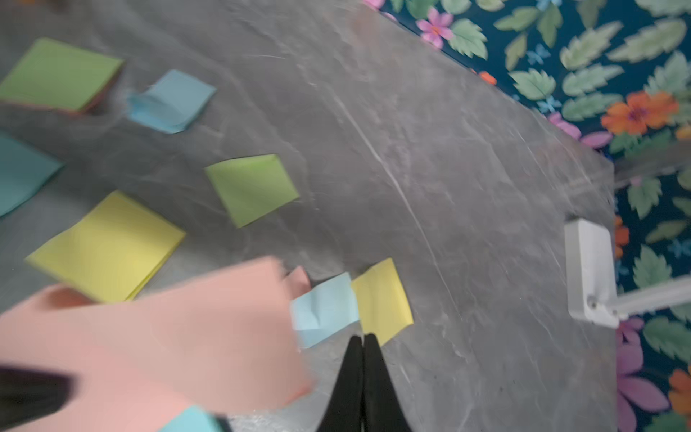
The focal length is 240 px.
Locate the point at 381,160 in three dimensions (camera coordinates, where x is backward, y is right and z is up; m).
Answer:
(-0.338, 0.035, 0.065)

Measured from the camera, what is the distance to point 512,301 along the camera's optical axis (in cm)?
34.0

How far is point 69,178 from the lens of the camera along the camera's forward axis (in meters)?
0.236

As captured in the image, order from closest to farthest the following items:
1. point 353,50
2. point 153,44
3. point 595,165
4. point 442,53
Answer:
point 153,44, point 353,50, point 442,53, point 595,165

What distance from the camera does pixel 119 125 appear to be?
259 mm

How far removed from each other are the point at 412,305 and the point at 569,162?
41.2 cm

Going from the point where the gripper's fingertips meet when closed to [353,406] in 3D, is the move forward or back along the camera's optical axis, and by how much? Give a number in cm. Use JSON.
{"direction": "back", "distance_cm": 3.3}

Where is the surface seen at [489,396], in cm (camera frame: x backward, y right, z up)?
(-29.7, 16.4, -21.3)

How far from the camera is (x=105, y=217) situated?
233 mm

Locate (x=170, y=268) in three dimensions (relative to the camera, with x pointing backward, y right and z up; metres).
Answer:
(-0.240, -0.185, -0.054)

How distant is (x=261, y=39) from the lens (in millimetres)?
334

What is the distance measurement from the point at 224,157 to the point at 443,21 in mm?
403

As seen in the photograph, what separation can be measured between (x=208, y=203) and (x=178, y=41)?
0.201 m

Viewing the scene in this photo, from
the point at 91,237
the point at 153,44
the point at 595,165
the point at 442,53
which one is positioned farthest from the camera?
the point at 595,165

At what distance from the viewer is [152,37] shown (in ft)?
0.961

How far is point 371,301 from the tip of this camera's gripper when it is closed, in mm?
182

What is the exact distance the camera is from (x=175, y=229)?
248 mm

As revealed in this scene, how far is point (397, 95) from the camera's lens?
1.233 feet

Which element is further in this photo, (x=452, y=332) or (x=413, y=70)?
(x=413, y=70)

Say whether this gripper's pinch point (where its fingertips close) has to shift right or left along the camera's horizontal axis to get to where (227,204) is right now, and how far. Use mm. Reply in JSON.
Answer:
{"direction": "left", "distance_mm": 143}

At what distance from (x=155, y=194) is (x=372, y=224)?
0.240 metres

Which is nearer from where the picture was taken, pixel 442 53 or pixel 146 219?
pixel 146 219

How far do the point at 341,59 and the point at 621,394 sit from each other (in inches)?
24.85

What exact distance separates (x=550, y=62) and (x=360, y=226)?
0.411 metres

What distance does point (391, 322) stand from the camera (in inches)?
11.11

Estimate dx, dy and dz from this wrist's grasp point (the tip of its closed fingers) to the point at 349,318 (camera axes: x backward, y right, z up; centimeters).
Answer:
(-17.9, -0.8, -6.3)

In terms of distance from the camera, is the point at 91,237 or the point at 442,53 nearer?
the point at 91,237
